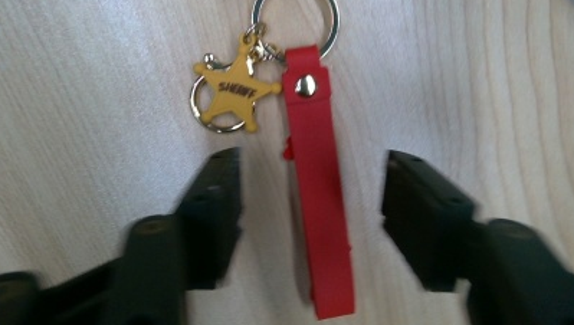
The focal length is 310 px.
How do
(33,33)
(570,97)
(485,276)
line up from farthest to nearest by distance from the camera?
1. (570,97)
2. (33,33)
3. (485,276)

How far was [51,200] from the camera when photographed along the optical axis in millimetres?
121

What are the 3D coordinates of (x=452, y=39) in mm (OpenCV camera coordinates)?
(62, -46, 117)

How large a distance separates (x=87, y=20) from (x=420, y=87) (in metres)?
0.123

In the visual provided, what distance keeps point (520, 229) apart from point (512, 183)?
0.084 meters

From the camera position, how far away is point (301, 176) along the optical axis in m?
0.119

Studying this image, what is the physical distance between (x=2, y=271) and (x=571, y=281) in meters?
0.184

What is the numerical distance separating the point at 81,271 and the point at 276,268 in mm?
82

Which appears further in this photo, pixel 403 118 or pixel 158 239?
pixel 403 118

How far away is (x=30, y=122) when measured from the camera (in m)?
0.113

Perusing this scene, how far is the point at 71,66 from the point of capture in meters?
0.110

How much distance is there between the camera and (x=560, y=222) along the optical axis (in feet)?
0.470

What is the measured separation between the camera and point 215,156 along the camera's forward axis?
107 mm

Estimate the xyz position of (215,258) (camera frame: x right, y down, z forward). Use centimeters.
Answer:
(-1.7, 2.3, 7.4)

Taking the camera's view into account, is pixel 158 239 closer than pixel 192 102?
Yes

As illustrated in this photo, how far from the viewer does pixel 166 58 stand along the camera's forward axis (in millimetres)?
111

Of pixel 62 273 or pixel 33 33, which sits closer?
pixel 33 33

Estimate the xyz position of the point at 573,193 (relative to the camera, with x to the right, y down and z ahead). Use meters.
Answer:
(0.129, 0.014, 0.140)

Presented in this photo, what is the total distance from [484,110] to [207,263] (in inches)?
4.71

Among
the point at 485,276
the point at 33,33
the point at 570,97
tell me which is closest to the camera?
the point at 485,276

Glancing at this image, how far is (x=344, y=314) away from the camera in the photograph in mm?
133

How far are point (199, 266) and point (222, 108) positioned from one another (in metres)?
0.059

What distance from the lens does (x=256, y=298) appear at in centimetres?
14.0
